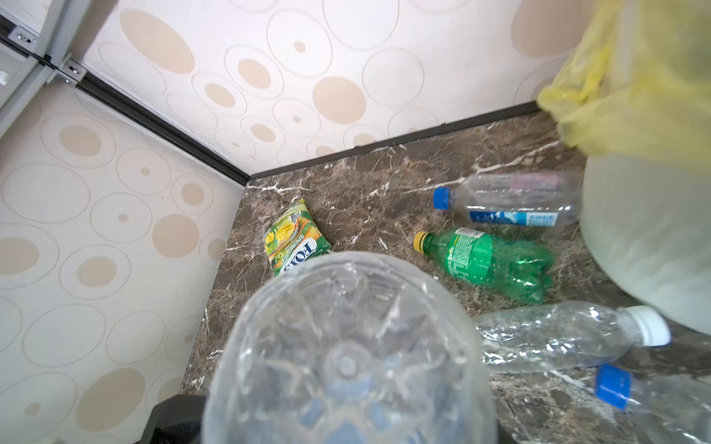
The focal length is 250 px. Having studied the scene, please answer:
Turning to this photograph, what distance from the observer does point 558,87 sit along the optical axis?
16.7 cm

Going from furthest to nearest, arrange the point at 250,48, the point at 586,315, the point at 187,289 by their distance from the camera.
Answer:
the point at 187,289 → the point at 250,48 → the point at 586,315

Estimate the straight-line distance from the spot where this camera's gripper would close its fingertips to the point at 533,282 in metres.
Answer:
0.235

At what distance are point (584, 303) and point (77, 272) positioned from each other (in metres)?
0.810

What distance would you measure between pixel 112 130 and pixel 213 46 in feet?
1.096

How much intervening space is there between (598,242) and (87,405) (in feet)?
2.829

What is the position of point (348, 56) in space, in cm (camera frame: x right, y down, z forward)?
(-1.1, -24.5, 39.7)

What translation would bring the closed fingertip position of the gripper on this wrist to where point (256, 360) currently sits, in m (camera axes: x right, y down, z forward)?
(-0.031, -0.007, -0.013)

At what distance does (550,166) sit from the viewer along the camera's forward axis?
0.335 metres

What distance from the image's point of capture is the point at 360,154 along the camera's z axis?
1.754 feet

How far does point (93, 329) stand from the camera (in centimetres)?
50.0

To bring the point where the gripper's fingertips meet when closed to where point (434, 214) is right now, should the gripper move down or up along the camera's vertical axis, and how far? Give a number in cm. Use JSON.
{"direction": "up", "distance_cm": 5.9}

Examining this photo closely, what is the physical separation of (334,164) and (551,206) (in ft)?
1.333

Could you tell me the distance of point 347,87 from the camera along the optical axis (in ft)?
1.472

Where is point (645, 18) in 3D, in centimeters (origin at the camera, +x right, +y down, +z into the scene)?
(11.0, -7.2, 9.4)

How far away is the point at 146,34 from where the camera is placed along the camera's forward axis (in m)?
0.412

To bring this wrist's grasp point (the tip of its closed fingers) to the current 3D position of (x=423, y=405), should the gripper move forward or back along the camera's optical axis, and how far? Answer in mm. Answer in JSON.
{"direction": "back", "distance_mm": 21}

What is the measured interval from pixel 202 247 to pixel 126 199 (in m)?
0.196

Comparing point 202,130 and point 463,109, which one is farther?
point 202,130

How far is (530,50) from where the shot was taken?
1.130 feet

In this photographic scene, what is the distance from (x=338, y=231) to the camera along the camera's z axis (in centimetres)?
48.7

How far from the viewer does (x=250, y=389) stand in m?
0.076

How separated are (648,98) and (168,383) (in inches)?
33.91

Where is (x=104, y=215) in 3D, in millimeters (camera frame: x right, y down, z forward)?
(-532, -8, 525)

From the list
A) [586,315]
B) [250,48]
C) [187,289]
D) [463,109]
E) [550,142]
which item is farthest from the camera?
[187,289]

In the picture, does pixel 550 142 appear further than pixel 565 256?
Yes

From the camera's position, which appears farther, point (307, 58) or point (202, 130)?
point (202, 130)
